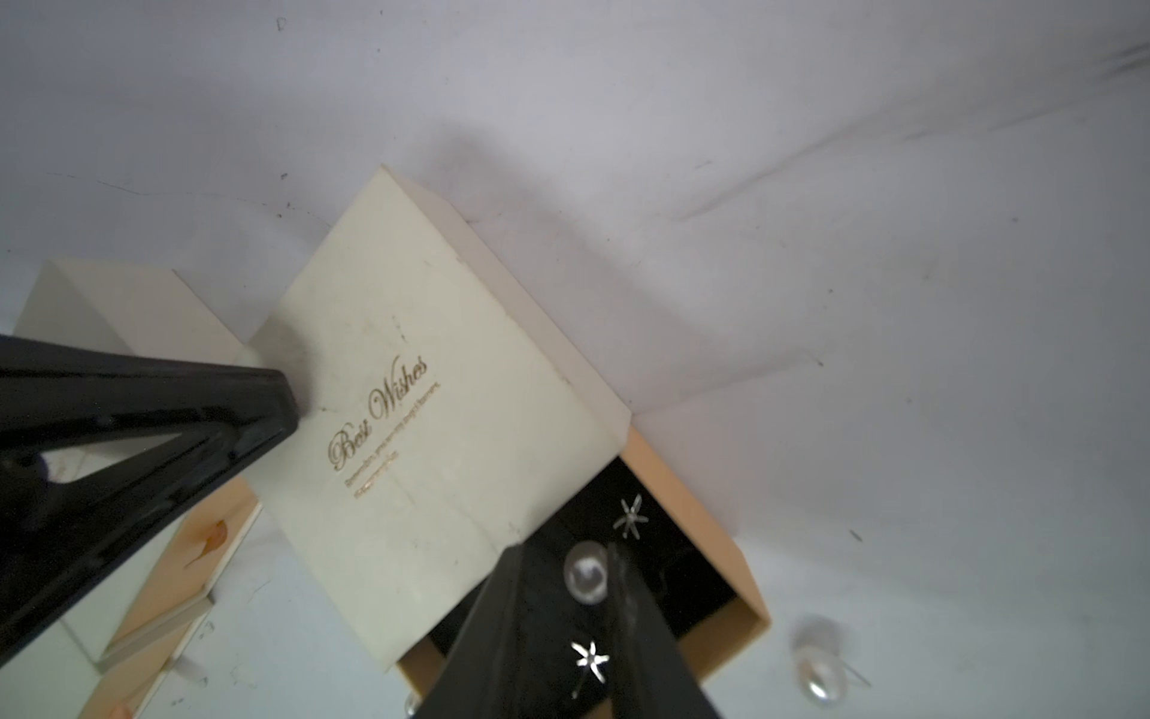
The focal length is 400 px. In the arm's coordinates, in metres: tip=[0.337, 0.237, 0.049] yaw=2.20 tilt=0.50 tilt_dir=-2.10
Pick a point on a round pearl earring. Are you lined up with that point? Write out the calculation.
Round pearl earring: pixel (586, 572)
Spot straight below the gripper: (576, 549)
Gap right in the picture ≈ 0.003 m
Gap up in the picture ≈ -0.005 m
Picture right, in the arm's axes = (cos(yaw), sin(yaw)) = (cos(2.20), sin(2.20)) = (-0.589, 0.808)
Picture up, in the arm's axes = (-sin(yaw), cos(yaw)) = (-0.808, -0.589)
Move = gap right · picture right + gap up · picture up = 0.003 · (-0.589, 0.808) + (-0.005) · (-0.808, -0.589) = (0.002, 0.005) m
Target = tip + move = (0.337, 0.237) + (0.002, 0.005) = (0.339, 0.242) m
Length of the move = √(0.002² + 0.005²) = 0.005 m
Lined up (within 0.02 m)? 0.005 < 0.02, so yes
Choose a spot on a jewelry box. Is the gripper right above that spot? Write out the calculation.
Jewelry box: pixel (435, 385)
Spot straight below the gripper: (576, 549)
Gap right in the picture ≈ -0.035 m
Gap up in the picture ≈ 0.042 m
Picture right, in the arm's axes = (cos(yaw), sin(yaw)) = (cos(2.20), sin(2.20)) = (-0.589, 0.808)
Picture up, in the arm's axes = (-sin(yaw), cos(yaw)) = (-0.808, -0.589)
Move = gap right · picture right + gap up · picture up = -0.035 · (-0.589, 0.808) + 0.042 · (-0.808, -0.589) = (-0.013, -0.053) m
Target = tip + move = (0.337, 0.237) + (-0.013, -0.053) = (0.324, 0.184) m
Length of the move = √((-0.013)² + (-0.053)²) = 0.055 m
Lined up (within 0.02 m)? 0.055 ≥ 0.02, so no
